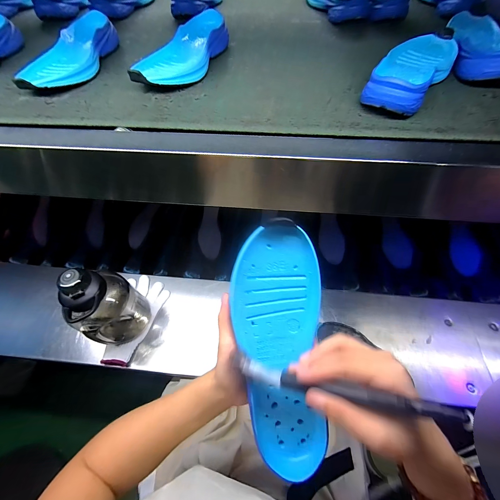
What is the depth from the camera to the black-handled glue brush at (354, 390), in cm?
19.2
